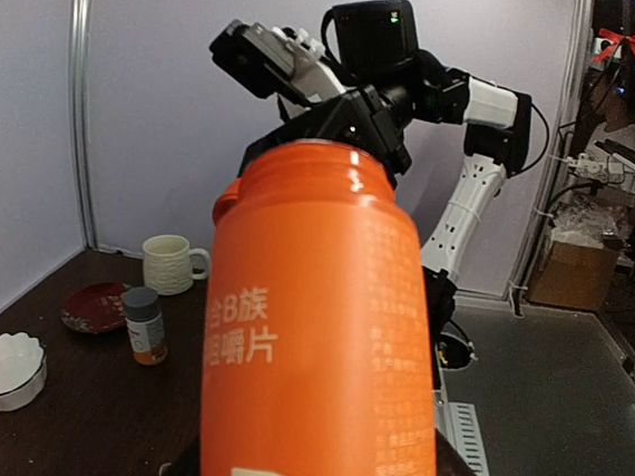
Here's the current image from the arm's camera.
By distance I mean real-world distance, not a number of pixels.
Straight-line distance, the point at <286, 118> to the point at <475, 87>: 24.8 centimeters.
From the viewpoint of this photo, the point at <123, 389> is 43.7 centimeters away.
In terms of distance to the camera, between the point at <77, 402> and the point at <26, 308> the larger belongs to the point at <26, 308>.
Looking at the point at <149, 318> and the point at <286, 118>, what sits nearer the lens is the point at <286, 118>.
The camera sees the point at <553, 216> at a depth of 66.9 centimeters.
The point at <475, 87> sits 38.1 centimeters from the camera.
